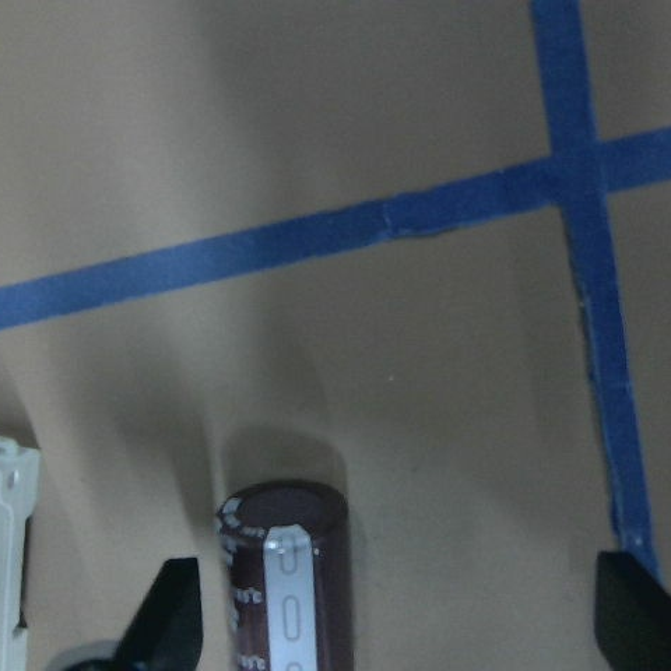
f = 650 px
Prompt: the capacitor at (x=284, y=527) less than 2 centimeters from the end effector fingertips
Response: no

